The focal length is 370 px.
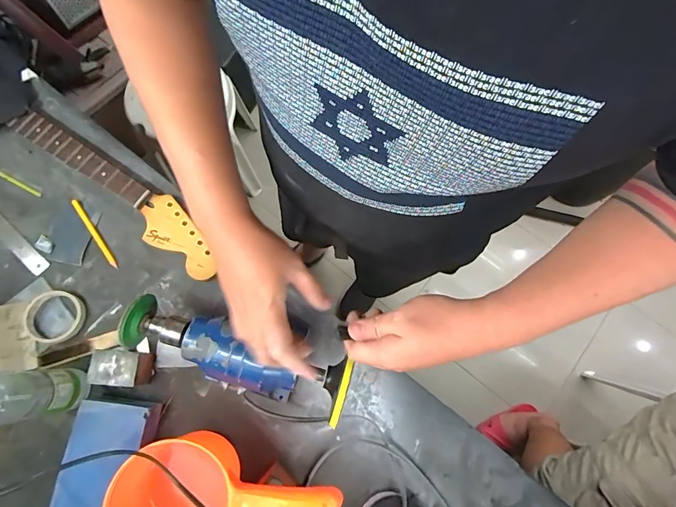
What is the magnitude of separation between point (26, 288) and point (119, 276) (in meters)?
0.161

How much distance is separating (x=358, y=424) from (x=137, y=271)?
1.535 ft

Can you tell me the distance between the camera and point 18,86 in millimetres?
754

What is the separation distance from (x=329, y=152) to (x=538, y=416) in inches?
51.93

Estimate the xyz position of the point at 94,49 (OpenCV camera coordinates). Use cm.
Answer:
(-78.7, -66.1, 119.8)

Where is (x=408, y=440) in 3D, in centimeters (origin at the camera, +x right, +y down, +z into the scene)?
(11.5, 30.4, 60.0)

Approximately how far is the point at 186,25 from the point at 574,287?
42.5 centimetres

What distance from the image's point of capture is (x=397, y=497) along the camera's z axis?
0.556 metres

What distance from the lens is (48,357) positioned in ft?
2.030

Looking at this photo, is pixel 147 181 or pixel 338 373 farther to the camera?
pixel 147 181

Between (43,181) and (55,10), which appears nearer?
(43,181)

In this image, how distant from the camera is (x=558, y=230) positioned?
0.888 m

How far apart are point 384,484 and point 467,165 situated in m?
0.535

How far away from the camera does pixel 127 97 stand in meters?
1.125

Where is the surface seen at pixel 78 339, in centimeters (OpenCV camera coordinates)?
(-43.9, 14.6, 62.7)

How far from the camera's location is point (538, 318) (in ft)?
1.116

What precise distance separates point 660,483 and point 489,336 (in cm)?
74.3

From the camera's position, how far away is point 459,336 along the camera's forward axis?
13.60 inches

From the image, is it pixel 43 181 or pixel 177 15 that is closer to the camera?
pixel 177 15

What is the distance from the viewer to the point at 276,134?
0.351m

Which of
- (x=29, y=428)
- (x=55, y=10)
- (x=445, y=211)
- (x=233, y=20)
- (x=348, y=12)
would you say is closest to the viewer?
(x=348, y=12)

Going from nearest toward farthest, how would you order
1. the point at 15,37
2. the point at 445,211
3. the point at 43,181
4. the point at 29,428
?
the point at 445,211, the point at 29,428, the point at 43,181, the point at 15,37

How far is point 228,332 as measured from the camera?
1.626 ft
